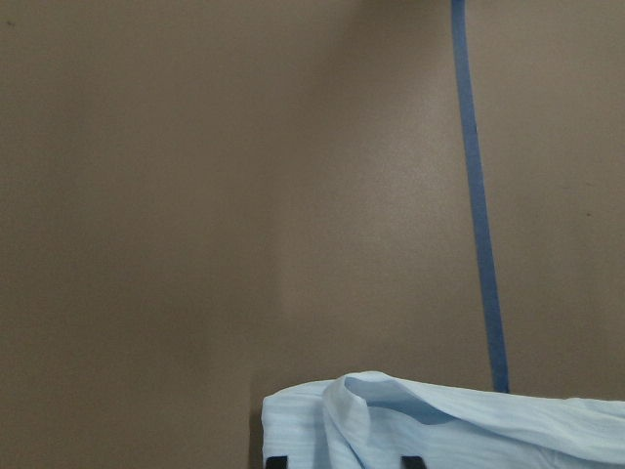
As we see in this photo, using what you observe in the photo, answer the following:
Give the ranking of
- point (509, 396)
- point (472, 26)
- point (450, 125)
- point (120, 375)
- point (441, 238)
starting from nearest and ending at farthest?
point (120, 375)
point (509, 396)
point (441, 238)
point (450, 125)
point (472, 26)

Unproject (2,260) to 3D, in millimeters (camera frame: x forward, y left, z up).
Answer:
(222, 153, -11)

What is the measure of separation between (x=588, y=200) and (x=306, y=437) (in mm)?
231

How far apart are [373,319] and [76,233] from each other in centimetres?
16.1

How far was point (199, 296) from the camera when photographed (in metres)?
0.23

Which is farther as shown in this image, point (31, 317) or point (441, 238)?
point (441, 238)

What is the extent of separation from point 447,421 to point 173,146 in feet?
0.68

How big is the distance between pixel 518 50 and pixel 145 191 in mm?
270

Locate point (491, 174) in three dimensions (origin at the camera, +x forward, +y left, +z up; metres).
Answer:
(0.288, -0.113, 0.040)

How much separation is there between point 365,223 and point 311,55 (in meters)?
0.12

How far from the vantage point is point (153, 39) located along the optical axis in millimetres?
273

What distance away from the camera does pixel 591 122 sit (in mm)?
314

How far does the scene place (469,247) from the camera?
0.27 meters

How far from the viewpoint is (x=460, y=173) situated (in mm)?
283

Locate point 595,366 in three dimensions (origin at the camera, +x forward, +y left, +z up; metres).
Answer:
(0.261, -0.163, -0.075)

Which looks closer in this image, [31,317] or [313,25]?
[31,317]

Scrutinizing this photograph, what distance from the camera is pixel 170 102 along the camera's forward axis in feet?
0.86

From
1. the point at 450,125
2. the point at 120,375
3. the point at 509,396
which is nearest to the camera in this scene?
the point at 120,375

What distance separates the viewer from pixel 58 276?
0.23m

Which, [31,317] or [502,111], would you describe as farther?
[502,111]

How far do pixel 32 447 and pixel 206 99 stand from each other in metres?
0.20

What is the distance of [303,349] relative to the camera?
236mm

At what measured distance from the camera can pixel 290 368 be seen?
23.2 cm
